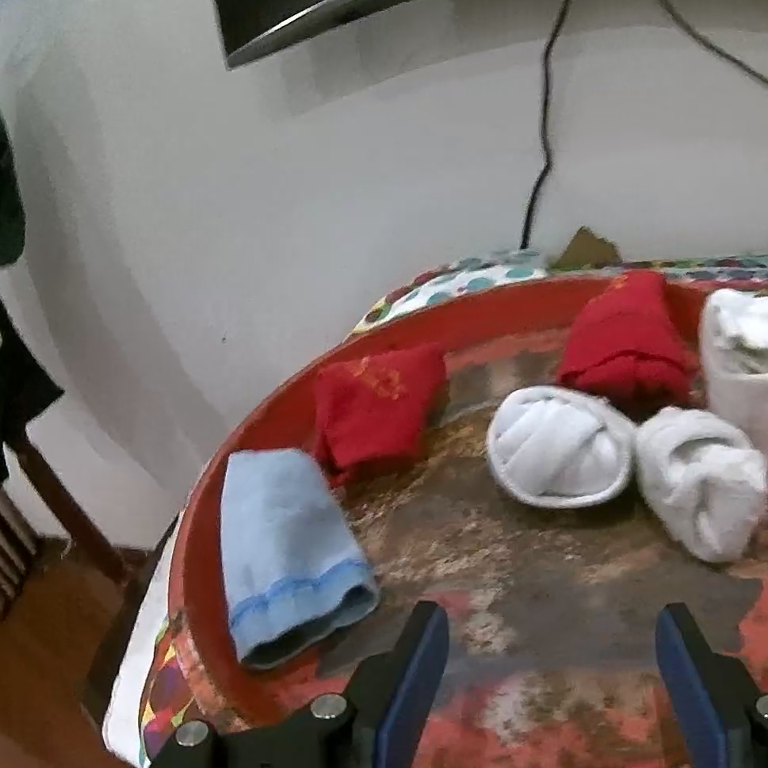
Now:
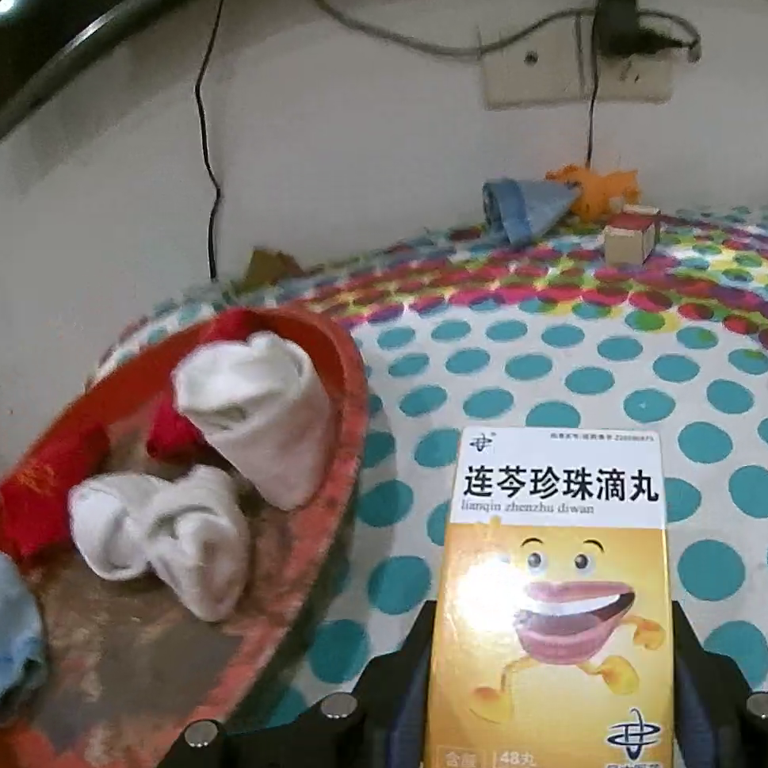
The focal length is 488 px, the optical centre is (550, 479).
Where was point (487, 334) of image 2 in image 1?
out of view
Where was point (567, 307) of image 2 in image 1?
out of view
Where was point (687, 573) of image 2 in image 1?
out of view
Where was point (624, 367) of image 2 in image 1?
out of view
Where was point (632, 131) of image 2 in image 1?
out of view
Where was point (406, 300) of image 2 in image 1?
out of view
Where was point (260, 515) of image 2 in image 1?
hidden
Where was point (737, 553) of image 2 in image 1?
out of view
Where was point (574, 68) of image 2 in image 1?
out of view
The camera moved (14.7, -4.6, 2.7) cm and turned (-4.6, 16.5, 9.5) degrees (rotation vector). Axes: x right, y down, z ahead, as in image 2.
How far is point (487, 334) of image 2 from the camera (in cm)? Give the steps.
In image 1: out of view, so can't triangulate
Depth ≈ 27.4 cm
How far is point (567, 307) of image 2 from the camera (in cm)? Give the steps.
In image 1: out of view, so can't triangulate
Depth ≈ 28.9 cm
